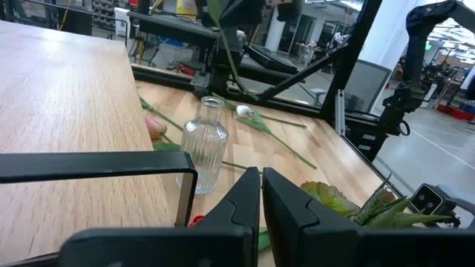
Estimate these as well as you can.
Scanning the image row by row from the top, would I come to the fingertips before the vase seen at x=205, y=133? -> No
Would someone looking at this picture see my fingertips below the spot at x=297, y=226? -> No
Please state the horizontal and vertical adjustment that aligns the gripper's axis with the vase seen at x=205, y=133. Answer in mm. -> Left by 58 millimetres, down by 54 millimetres
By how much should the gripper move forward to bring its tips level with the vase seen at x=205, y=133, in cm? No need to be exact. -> 21 centimetres
